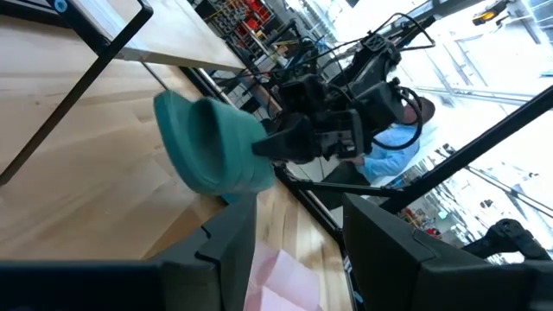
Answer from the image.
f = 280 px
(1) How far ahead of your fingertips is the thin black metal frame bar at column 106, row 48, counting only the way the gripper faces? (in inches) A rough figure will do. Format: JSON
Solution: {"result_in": 3}
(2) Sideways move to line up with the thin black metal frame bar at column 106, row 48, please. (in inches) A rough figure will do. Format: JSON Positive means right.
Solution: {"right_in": -4}
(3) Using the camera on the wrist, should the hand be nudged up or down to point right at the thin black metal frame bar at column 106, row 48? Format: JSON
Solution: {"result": "up"}
